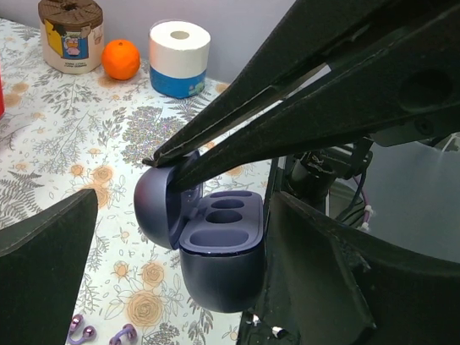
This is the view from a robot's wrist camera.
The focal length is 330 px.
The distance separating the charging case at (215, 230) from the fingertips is 0.04 m.
